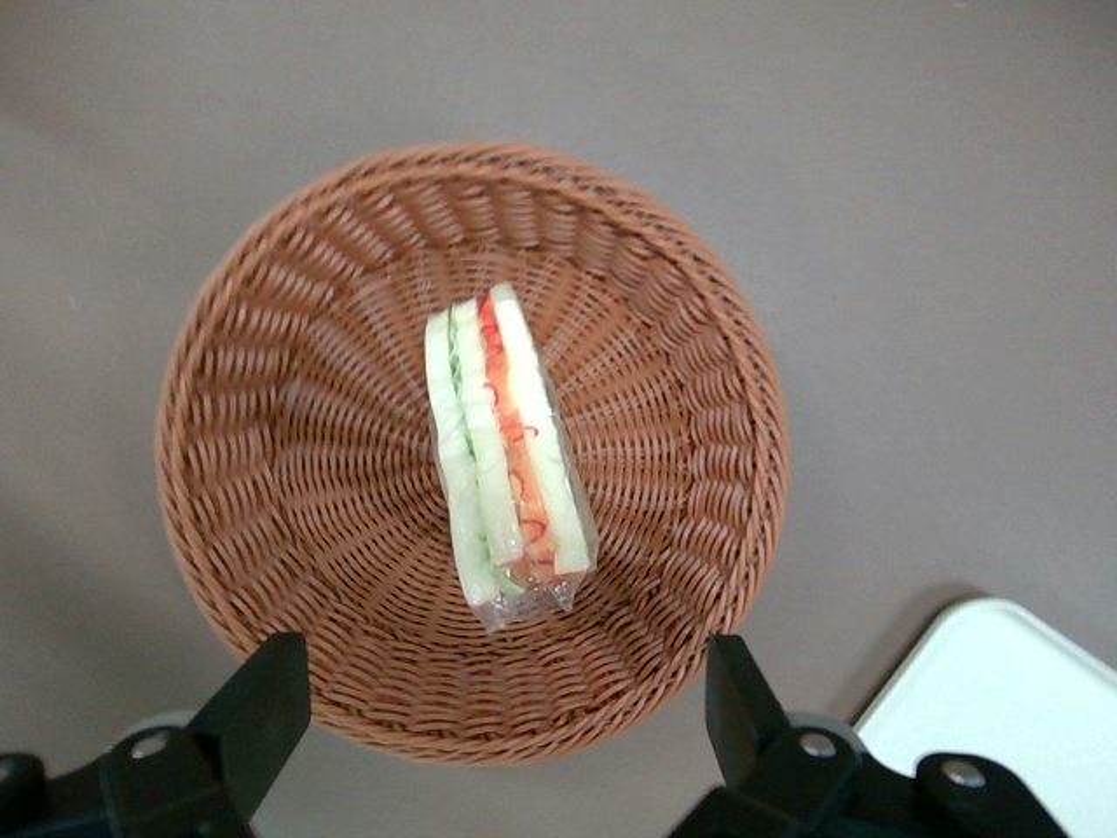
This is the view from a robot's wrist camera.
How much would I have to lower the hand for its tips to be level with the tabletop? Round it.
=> 8 inches
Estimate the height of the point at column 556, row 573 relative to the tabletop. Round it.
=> 5 inches
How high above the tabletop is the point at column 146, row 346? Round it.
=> 0 inches
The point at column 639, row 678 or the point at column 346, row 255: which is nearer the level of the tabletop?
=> the point at column 346, row 255
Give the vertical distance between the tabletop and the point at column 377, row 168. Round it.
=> 2 inches
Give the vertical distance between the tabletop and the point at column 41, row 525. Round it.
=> 0 inches
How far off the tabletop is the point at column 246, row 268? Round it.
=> 2 inches
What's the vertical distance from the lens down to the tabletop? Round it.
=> 14 inches
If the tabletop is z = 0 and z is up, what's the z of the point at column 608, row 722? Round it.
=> 2 inches
